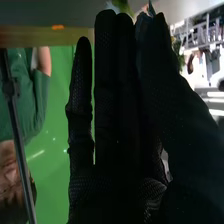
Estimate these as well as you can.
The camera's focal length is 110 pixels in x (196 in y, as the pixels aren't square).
Q1. What's the straight distance from point (x=60, y=92) over to point (x=64, y=84) in centimeters?
A1. 7.1 centimeters

Q2. Is point (x=64, y=84) at less than 70 centimeters from the camera? Answer yes or no.
A2. no

Q3. distance camera point (x=31, y=199)
Give it in centimeters.
A3. 35.8 centimeters

